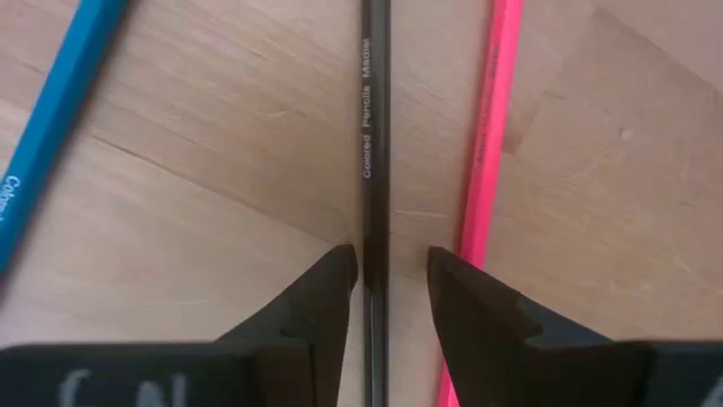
- If the gripper must move toward the blue pencil at (51,124), should it shift right or left in the camera image?
- Left
- If the camera turned toward the blue pencil at (51,124) and badly overshot, from which edge of the view would the blue pencil at (51,124) leave, right or left?
- Right
- A robot computes the horizontal offset from the black pencil at (375,124) to the pink pencil at (495,135) in image pixels, with x increasing rightward. Is that offset negative or positive?
- Positive
